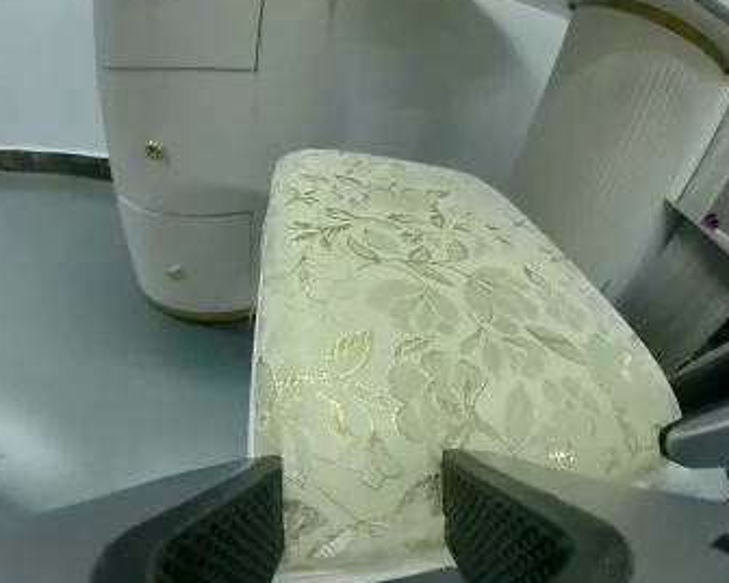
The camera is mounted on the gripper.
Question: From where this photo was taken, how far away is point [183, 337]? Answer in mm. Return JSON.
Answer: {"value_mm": 619}

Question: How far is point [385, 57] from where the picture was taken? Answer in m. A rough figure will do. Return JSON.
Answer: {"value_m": 0.73}

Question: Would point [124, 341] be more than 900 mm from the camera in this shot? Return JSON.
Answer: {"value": false}

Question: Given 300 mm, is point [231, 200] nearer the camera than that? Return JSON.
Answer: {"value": false}

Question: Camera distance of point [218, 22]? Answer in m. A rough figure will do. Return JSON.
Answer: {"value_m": 0.32}

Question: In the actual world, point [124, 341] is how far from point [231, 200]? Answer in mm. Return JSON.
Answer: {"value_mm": 379}

